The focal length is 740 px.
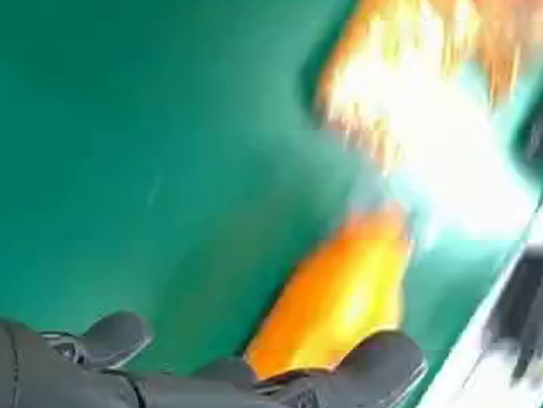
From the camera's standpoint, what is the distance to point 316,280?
475 mm

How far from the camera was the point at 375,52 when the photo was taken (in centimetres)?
45.6

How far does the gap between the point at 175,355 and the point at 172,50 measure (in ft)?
0.645

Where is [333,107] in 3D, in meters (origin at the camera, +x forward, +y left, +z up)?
(0.447, -0.037, 0.058)

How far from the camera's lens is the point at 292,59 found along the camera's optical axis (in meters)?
0.415

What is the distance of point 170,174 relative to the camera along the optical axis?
383 mm

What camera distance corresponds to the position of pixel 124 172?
35.9 centimetres

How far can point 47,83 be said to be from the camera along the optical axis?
1.008 ft

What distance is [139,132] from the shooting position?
1.168 feet

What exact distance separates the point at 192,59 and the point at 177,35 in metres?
0.018

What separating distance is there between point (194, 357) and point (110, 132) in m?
0.182

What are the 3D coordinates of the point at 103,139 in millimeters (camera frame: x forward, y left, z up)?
(342, 78, 30)

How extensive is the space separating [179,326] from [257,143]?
0.120m

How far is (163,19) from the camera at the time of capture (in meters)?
0.337

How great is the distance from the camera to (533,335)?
0.832 m

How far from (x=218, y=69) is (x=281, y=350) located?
0.186 metres

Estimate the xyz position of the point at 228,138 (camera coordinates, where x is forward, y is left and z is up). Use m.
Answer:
(0.405, 0.024, 0.036)
